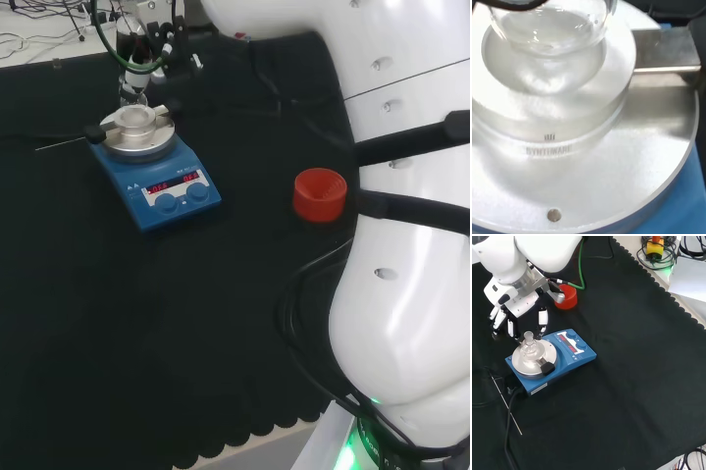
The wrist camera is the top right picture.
What's the distance from my viewpoint to the flat metal bar at x=661, y=55, in centimetres? Digits only.
19.7
From where the camera stands, is the spot at pixel x=584, y=30 or the spot at pixel x=693, y=29 closer?
spot at pixel x=584, y=30
Straight-line distance, the flat metal bar at x=661, y=55 to the spot at pixel x=657, y=48, in centimetres? Digits only.
0.4
What's the range from the camera to the spot at pixel x=563, y=200, in centimetres? Digits only.
18.4
depth of the spot at pixel x=657, y=48
Report lengths in centimetres. Digits only.
19.9
